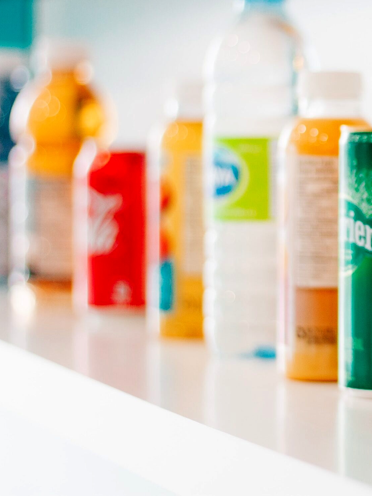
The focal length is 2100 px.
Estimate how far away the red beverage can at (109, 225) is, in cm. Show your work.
Opposite edges: (109, 151), (109, 306)
Real span: about 10.0 cm
Span in pixels = 306 - 151 = 155 px
Distance = focal length * real span / span in pixels = 2100 * 10.0 / 155 = 135.5 cm
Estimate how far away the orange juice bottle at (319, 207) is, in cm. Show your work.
Opposite edges: (333, 71), (298, 380)
Real span: about 16.4 cm
Span in pixels = sqrt((333 - 298)^2 + (380 - 71)^2) = 311 px
Distance = focal length * real span / span in pixels = 2100 * 16.4 / 311 = 110.7 cm
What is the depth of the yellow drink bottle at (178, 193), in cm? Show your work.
Opposite edges: (180, 84), (178, 337)
Real span: about 15.1 cm
Span in pixels = sqrt((180 - 178)^2 + (337 - 84)^2) = 253 px
Distance = focal length * real span / span in pixels = 2100 * 15.1 / 253 = 125.3 cm
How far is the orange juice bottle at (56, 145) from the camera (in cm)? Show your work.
Opposite edges: (74, 43), (25, 277)
Real span: about 16.6 cm
Span in pixels = sqrt((74 - 25)^2 + (277 - 43)^2) = 239 px
Distance = focal length * real span / span in pixels = 2100 * 16.6 / 239 = 145.9 cm
